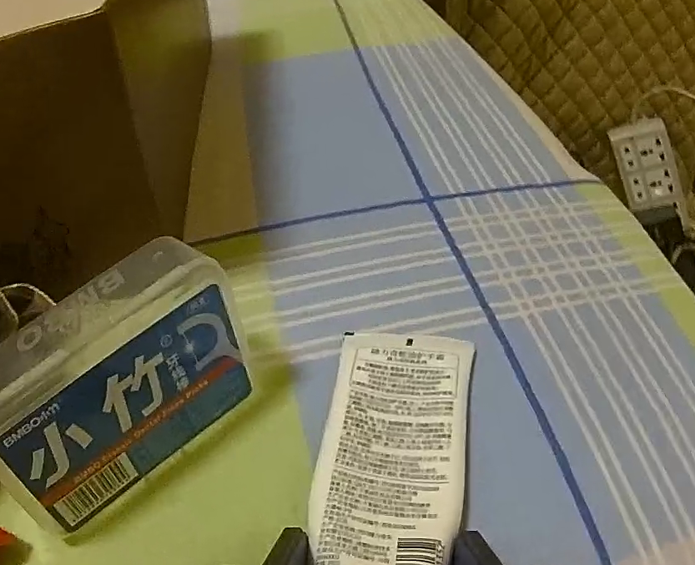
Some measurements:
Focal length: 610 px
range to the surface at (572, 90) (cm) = 69.7
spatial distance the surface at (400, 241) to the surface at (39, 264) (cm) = 14.8
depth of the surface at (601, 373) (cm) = 20.8
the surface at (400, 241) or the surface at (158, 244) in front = surface at (158, 244)
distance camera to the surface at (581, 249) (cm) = 25.6
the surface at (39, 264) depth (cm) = 22.8
